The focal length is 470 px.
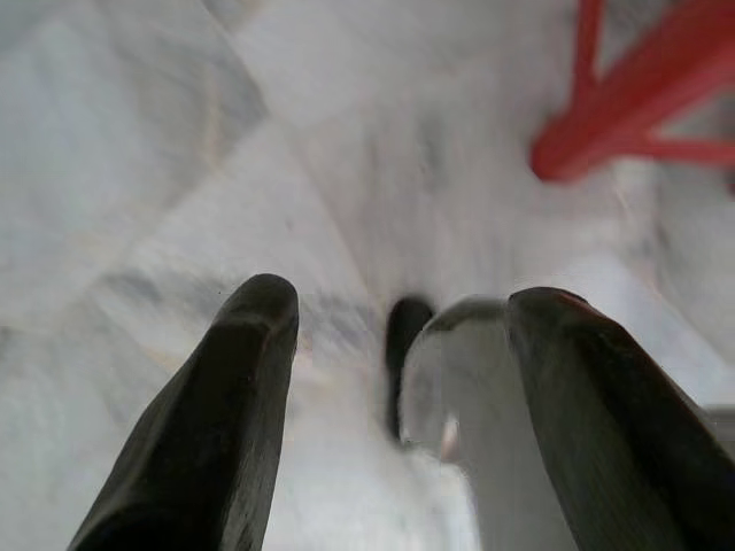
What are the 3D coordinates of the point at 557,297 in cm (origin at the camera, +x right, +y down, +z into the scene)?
(3.5, 0.5, 8.8)

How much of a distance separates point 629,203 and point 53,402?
0.831m

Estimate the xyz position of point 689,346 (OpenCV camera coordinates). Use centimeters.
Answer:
(43.5, 10.1, 63.4)

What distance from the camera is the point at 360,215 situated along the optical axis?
636mm

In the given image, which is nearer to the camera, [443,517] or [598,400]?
[598,400]

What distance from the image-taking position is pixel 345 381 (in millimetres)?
619

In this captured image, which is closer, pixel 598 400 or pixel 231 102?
pixel 598 400

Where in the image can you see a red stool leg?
(621, 115)

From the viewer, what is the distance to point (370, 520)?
0.611 meters

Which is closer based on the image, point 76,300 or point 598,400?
point 598,400

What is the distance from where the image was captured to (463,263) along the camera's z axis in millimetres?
634

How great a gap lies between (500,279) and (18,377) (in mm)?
662

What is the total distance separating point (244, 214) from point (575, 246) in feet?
1.492

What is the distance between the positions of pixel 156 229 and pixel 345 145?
0.922 feet

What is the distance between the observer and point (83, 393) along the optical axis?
0.624 m

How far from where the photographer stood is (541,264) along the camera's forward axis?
0.636 metres

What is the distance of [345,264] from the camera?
63.1cm

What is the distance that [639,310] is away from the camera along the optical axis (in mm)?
636
